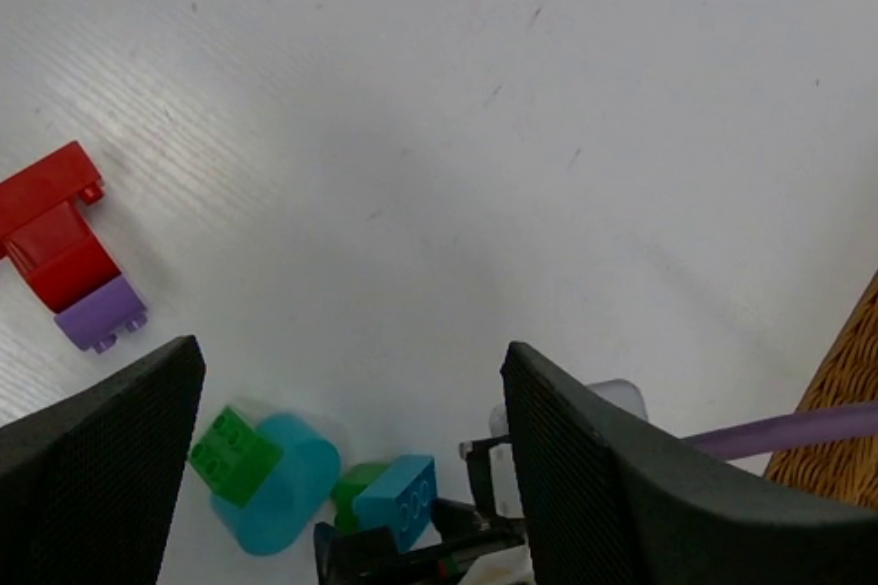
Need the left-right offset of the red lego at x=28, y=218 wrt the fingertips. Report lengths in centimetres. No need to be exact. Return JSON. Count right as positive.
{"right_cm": -14}
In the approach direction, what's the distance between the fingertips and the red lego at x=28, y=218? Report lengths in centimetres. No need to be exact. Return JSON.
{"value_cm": 12}
